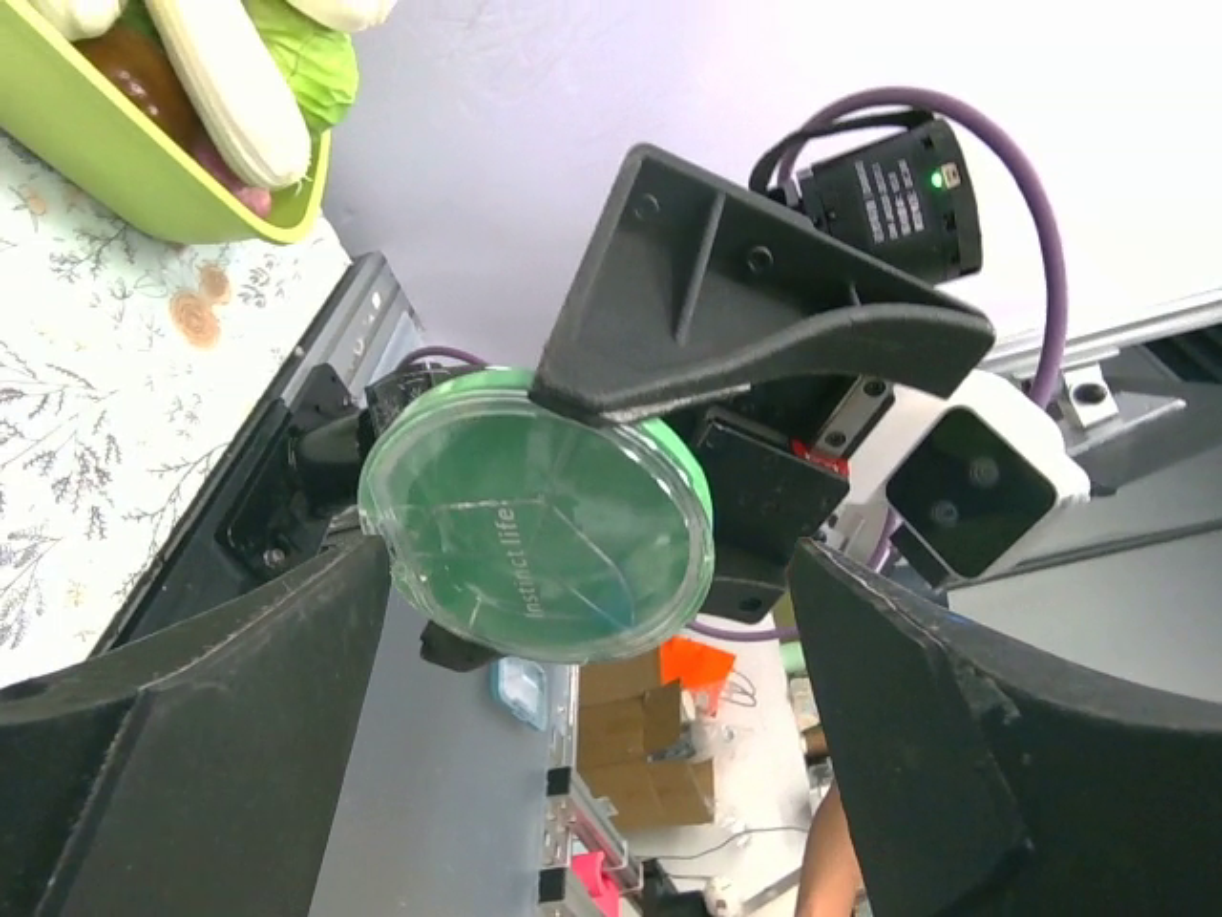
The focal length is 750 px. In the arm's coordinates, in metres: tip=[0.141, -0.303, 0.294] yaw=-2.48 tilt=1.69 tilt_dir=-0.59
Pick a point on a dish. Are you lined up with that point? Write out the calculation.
Dish: at (537, 541)
Spot straight below the gripper: (589, 555)
Gap right in the picture ≈ -0.005 m
Gap up in the picture ≈ 0.004 m
Picture right, in the arm's axes = (cos(yaw), sin(yaw)) = (cos(-2.48), sin(-2.48)) = (-0.789, -0.614)
Picture up, in the arm's axes = (-sin(yaw), cos(yaw)) = (0.614, -0.789)
Move = gap right × picture right + gap up × picture up = -0.005 × (-0.789, -0.614) + 0.004 × (0.614, -0.789) = (0.006, 0.000) m
New position = tip + move = (0.141, -0.303) + (0.006, 0.000) = (0.147, -0.303) m
Length of the move = √(0.006² + 0.000²) = 0.006 m
Lined up (within 0.02 m)? 0.006 < 0.02, so yes
